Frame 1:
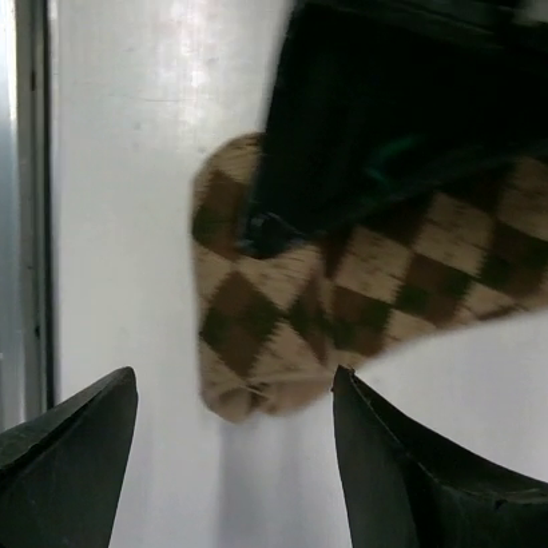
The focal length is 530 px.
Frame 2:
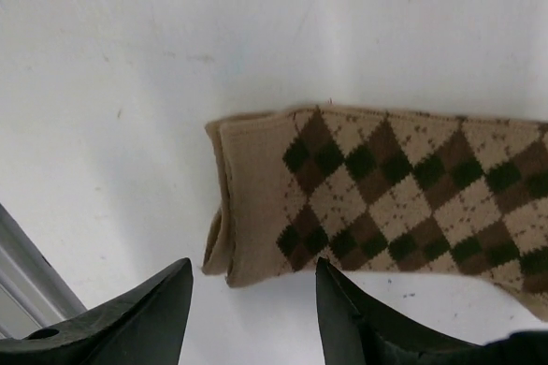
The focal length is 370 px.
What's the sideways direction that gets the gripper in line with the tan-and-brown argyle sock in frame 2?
right
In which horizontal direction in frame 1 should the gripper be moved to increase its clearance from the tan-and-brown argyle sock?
left
